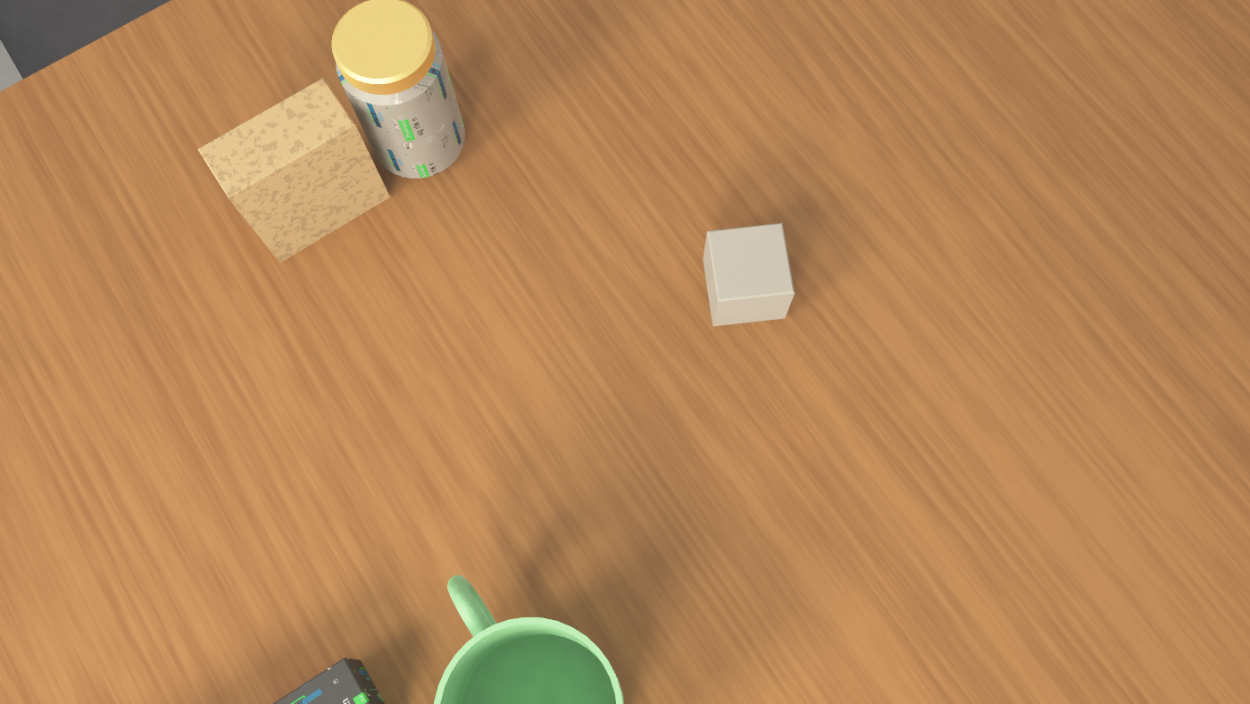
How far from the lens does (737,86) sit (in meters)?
0.714

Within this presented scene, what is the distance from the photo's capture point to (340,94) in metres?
0.715

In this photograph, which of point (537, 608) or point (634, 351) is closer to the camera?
point (537, 608)

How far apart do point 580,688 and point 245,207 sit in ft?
1.066

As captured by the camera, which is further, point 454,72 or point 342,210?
point 454,72

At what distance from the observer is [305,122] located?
0.604 m

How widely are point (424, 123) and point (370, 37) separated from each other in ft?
0.193

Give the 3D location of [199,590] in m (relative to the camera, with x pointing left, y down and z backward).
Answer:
(0.241, 0.135, -0.615)

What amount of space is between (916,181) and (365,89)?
1.127 feet

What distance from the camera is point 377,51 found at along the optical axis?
1.944 ft

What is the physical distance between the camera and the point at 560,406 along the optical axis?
2.123 feet

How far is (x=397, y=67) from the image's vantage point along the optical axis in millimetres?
589

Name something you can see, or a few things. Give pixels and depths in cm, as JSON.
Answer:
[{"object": "box", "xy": [296, 170], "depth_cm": 60.7}, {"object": "block", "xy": [747, 274], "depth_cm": 62.4}]

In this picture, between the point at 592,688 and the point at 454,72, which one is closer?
the point at 592,688

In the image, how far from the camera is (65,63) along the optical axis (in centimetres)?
72.4

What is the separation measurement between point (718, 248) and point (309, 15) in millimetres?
332

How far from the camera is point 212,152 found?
0.599 m

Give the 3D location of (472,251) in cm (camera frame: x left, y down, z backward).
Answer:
(9.5, -6.3, -67.9)
